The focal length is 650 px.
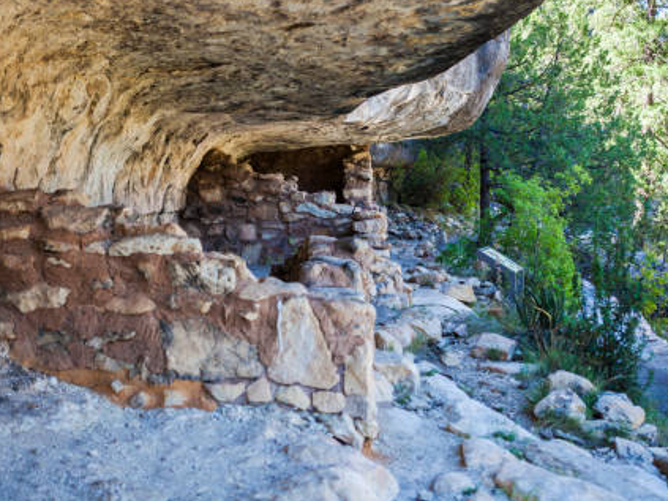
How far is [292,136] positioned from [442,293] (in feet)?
7.32

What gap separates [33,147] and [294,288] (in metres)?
1.35

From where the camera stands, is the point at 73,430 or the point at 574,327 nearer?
the point at 73,430

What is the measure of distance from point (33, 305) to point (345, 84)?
6.90ft

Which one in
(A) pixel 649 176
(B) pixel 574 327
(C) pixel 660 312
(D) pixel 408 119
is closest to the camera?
(B) pixel 574 327

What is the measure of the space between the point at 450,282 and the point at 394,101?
7.86 feet

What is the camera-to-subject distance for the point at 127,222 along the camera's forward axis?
8.59 feet

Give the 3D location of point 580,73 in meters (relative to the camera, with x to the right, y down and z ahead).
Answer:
(3.83, -2.75, 10.00)

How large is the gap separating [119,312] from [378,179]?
983 cm

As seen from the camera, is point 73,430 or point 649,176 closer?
point 73,430

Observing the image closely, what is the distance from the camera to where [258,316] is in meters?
2.55

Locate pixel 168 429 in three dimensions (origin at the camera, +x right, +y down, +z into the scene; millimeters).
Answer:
(-599, 644, 2398)

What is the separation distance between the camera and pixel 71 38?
101 inches

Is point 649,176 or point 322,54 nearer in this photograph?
point 322,54

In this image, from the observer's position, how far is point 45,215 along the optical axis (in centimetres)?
257

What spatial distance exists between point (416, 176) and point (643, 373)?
6127 millimetres

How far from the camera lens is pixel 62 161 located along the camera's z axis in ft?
10.7

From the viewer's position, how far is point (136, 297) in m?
2.55

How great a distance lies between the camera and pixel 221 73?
3429 millimetres

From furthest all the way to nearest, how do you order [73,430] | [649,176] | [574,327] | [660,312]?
[649,176]
[660,312]
[574,327]
[73,430]

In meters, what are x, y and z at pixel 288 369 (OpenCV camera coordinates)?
(-0.18, 0.46, 2.59)

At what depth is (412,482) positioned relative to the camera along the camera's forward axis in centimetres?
255

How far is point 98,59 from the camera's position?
287cm
